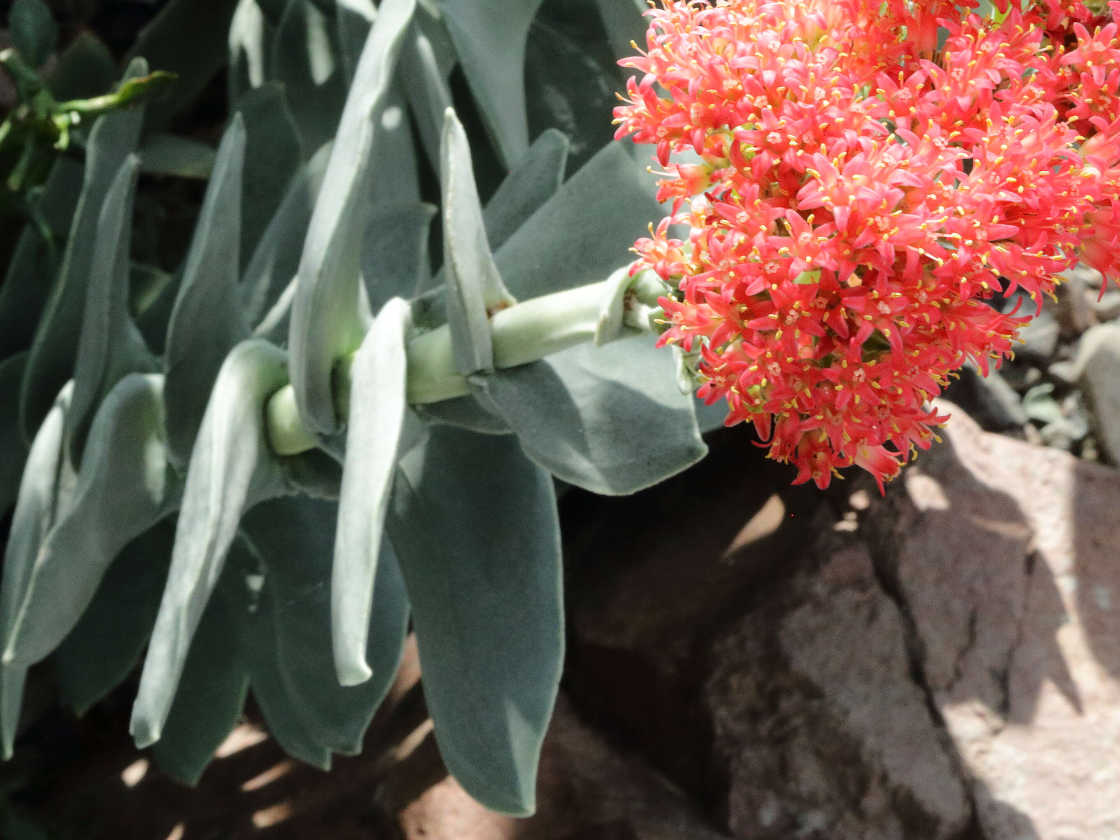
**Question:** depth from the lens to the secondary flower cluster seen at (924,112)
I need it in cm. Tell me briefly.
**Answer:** Approximately 37.8cm.

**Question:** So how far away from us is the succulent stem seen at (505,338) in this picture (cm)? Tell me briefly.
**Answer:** The depth is 43.9cm.

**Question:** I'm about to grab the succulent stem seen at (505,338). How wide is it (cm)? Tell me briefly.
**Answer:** Just about 1.1cm.

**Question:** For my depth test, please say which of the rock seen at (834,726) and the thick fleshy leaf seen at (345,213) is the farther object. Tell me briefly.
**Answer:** The farther one is the rock.

